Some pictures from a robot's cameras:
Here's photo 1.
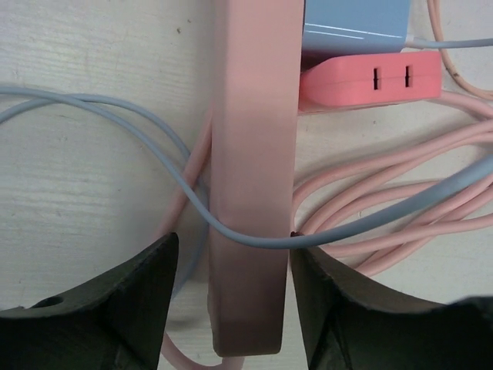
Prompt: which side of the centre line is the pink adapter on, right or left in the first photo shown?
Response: Right

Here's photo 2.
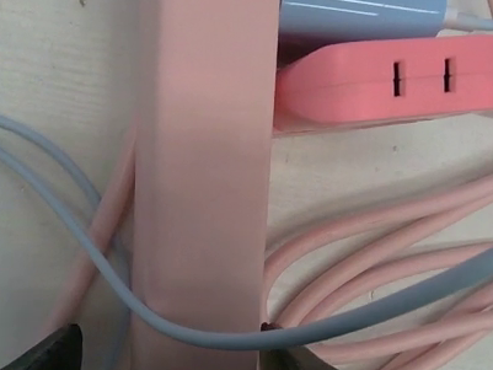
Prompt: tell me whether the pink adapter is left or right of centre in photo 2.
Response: Right

